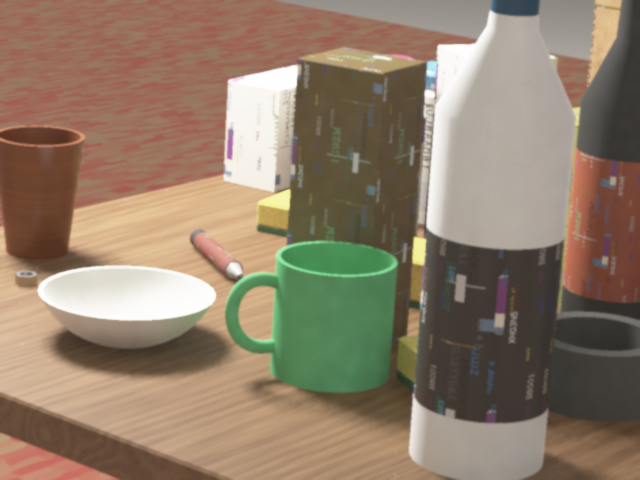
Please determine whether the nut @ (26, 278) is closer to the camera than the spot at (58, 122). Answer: yes
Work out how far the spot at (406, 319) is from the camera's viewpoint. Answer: roughly 1.57 m
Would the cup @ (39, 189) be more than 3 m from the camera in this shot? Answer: no
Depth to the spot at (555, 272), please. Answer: roughly 1.28 m
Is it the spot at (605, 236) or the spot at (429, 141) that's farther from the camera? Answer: the spot at (429, 141)
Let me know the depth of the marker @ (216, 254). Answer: roughly 1.71 m
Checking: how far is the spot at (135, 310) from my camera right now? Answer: roughly 1.57 m
